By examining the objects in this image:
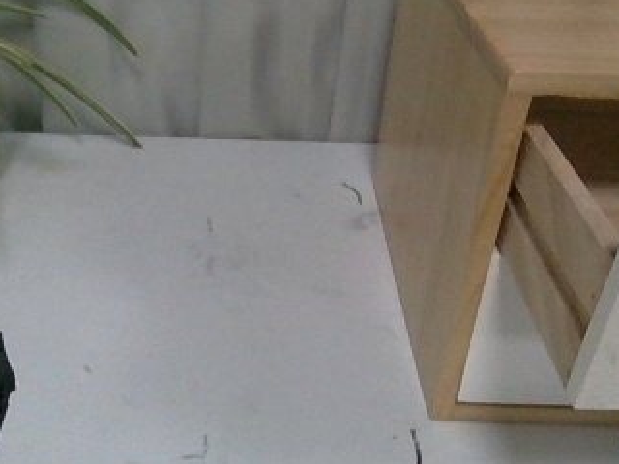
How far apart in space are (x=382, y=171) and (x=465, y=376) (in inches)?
9.09

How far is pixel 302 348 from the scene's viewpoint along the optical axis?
0.479 metres

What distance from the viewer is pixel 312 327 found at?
497 millimetres

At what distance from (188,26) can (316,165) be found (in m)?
0.161

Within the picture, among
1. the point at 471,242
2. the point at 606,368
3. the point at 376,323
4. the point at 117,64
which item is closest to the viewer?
the point at 606,368

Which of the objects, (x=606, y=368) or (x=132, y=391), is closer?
(x=606, y=368)

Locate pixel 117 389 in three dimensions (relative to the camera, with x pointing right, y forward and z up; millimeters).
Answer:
(-110, 437, -89)

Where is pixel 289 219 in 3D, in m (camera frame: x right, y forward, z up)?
(-0.016, 0.597, 0.010)

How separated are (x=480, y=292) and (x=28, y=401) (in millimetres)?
250

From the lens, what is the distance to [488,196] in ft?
1.164

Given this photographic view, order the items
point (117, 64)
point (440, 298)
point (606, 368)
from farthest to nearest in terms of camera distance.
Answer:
point (117, 64)
point (440, 298)
point (606, 368)

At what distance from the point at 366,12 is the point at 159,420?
36.3cm

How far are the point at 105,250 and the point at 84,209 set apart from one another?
59 millimetres

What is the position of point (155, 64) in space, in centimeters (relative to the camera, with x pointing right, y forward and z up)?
(-13.3, 65.2, 14.5)

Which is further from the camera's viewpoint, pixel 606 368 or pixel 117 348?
pixel 117 348

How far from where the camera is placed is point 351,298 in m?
0.525

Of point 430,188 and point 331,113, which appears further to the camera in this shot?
point 331,113

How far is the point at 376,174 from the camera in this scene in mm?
633

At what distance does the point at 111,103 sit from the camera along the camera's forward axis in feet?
2.193

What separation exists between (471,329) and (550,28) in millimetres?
152

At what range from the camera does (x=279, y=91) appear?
2.208 feet

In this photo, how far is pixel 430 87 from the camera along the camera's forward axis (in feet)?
1.502

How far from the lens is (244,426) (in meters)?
0.423
